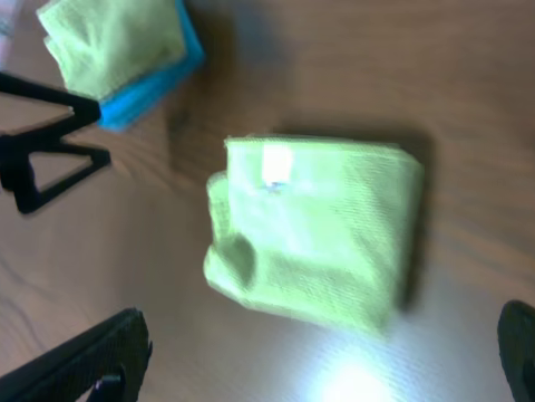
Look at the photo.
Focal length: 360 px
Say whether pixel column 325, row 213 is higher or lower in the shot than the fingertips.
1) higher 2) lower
1
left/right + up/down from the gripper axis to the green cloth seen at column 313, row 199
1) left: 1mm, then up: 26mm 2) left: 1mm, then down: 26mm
2
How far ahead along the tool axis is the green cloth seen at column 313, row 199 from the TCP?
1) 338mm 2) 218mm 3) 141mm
3
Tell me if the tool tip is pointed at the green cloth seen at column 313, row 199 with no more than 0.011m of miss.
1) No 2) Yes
1
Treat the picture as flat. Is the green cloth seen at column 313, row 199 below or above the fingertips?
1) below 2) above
2
